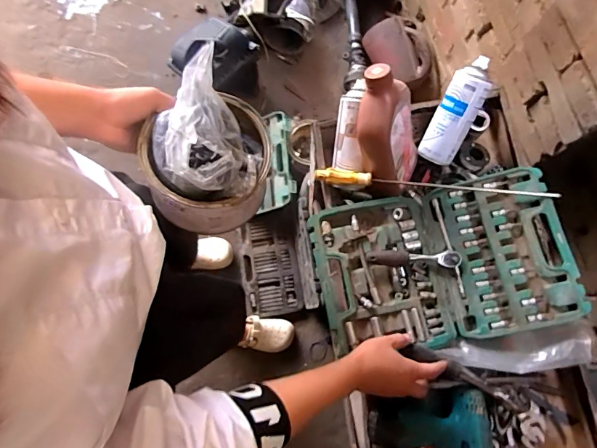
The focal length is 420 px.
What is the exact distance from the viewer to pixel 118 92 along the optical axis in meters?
0.48

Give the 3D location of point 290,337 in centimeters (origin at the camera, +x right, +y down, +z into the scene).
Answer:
(-2.5, 37.5, 140.8)

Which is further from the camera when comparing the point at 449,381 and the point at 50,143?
the point at 449,381

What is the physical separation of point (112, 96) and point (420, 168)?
550 millimetres

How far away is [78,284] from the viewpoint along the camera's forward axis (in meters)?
0.28

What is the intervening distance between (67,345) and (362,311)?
1.592 feet

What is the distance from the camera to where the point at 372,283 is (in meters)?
0.69

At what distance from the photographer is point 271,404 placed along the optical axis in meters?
0.45

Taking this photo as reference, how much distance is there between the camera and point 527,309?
0.66 meters

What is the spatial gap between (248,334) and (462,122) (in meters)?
0.93

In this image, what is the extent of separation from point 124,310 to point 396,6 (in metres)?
1.76

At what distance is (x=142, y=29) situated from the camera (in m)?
1.69

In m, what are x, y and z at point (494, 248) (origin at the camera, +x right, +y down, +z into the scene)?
(0.319, 0.039, 0.688)

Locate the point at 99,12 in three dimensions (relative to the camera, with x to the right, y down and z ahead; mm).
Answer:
(-806, -853, 1713)

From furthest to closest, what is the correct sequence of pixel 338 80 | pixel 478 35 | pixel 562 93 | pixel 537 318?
pixel 338 80 > pixel 478 35 > pixel 562 93 > pixel 537 318

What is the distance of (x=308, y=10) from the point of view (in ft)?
5.20

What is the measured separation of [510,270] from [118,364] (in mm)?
607

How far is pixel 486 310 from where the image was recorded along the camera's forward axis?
26.43 inches

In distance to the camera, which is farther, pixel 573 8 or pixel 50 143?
pixel 573 8

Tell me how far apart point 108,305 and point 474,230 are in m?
0.59

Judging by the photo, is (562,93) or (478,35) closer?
(562,93)

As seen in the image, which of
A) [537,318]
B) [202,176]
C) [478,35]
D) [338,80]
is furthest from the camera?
[338,80]

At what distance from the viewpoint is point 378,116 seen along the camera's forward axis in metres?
0.66
